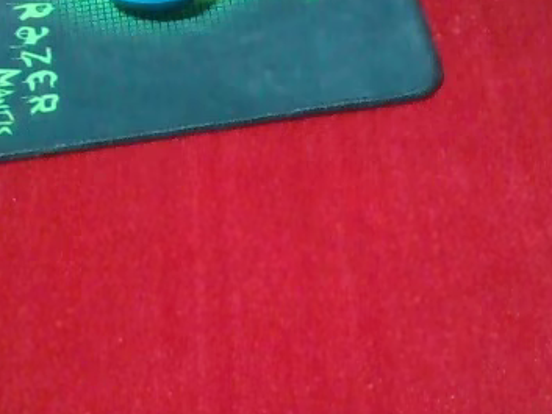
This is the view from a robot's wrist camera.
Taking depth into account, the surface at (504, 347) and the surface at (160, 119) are 7.3 inches apart.
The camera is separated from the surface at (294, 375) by 14.6 inches.
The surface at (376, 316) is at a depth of 15.2 inches.
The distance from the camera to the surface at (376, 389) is 14.5 inches.
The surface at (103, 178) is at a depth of 16.7 inches.
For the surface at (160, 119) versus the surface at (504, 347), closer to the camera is the surface at (504, 347).
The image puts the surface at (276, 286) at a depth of 15.5 inches.
